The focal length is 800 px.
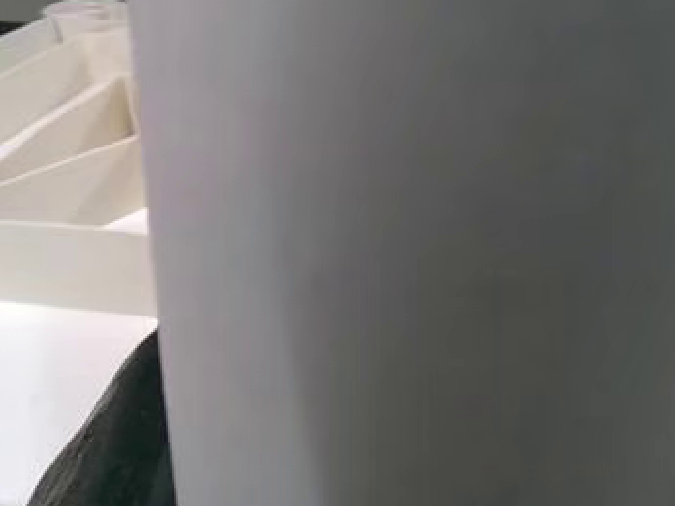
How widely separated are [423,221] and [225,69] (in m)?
0.015

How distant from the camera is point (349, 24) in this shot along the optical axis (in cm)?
4.5

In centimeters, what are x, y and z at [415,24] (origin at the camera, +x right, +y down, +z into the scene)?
(0.4, -1.3, 4.4)

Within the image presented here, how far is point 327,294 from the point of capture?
0.052 metres

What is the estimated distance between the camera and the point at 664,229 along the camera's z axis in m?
0.048

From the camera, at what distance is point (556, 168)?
0.152ft

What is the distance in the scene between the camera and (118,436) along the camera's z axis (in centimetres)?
6.6

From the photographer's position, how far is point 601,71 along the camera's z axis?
0.145 ft

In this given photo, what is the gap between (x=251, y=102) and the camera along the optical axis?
0.048 meters

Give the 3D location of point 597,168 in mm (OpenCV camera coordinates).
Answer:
(15, -5, 46)

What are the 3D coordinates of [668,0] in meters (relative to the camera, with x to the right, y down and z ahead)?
(0.018, -0.014, 0.043)

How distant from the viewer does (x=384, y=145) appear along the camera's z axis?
0.154 feet

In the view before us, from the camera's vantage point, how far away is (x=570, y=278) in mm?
49
